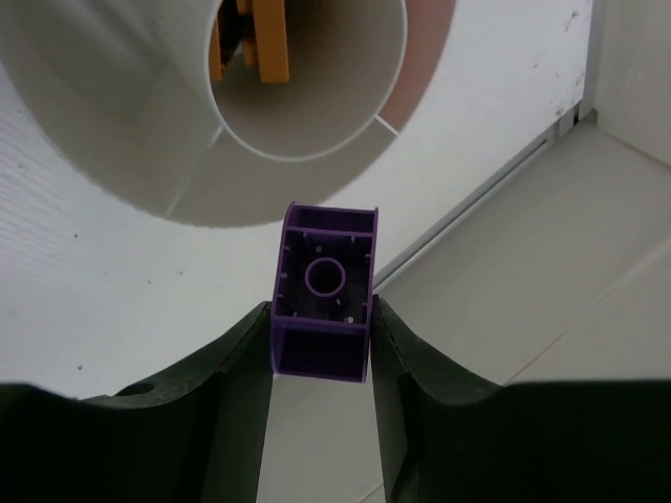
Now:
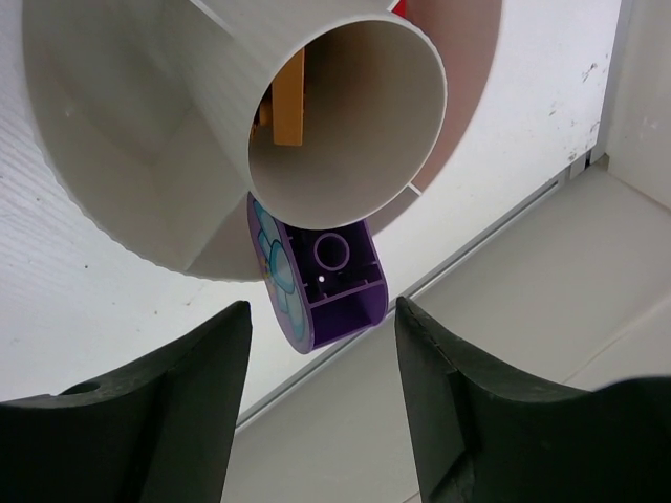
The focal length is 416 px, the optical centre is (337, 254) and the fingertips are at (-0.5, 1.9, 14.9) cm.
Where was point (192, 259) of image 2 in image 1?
[175, 201]
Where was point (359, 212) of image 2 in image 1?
[331, 142]
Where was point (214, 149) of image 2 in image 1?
[184, 87]
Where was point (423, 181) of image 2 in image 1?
[396, 119]
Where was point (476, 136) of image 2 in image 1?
[454, 88]
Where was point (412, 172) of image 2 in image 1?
[378, 102]
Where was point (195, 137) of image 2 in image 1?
[169, 83]
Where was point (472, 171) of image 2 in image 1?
[456, 127]
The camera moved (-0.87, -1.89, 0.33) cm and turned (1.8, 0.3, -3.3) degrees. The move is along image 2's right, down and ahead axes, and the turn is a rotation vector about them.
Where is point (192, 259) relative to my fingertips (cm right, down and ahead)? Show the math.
Same point in image 1: (175, 201)
Lens distortion: small
Corrected for the turn = (175, 201) rotated by (-1.8, -0.3, 3.3) degrees = (176, 205)
Parallax in y = 205 - 259 = -54 px
Pixels from centre = 205 - 254 = -49 px
Depth = (focal length · move down - pixels from centre · move ahead) / parallax = (416 · (-1.89) - (-49) · 0.33) / (-54) = (-786.24 - (-16.17)) / (-54) = -770.07 / (-54) = 14.3 cm
Right of the camera = (x - centre x) · depth / focal length = (192 - 337) · 14.3 / 416 = -5.0 cm
Down from the camera = (y - centre y) · depth / focal length = (259 - 254) · 14.3 / 416 = 0.2 cm
From the fingertips = (right, down, depth) - fingertips = (-5.0, 0.2, 14.3) - (-0.5, 1.9, 14.9) = (-4.5, -1.7, -0.6) cm
Between the fingers? maybe
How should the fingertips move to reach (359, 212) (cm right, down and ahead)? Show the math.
Same point in image 1: (331, 142)
Lens distortion: small
Corrected for the turn = (331, 142) rotated by (-1.8, -0.3, 3.3) degrees = (335, 156)
Parallax in y = 156 - 212 = -56 px
Pixels from centre = 156 - 254 = -98 px
Depth = (focal length · move down - pixels from centre · move ahead) / parallax = (416 · (-1.89) - (-98) · 0.33) / (-56) = (-786.24 - (-32.34)) / (-56) = -753.9 / (-56) = 13.5 cm
Right of the camera = (x - centre x) · depth / focal length = (359 - 337) · 13.5 / 416 = 0.7 cm
Down from the camera = (y - centre y) · depth / focal length = (212 - 254) · 13.5 / 416 = -1.4 cm
From the fingertips = (right, down, depth) - fingertips = (0.7, -1.4, 13.5) - (-0.5, 1.9, 14.9) = (1.2, -3.3, -1.4) cm
Between the fingers? no
